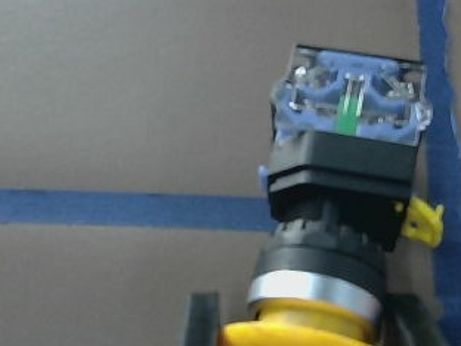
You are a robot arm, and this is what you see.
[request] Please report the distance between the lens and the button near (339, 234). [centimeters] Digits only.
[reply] 14.4
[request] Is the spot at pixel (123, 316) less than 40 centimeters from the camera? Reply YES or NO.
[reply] YES
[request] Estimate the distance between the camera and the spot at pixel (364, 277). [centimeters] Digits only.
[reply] 13.8
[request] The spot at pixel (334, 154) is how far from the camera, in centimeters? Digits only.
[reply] 15.0
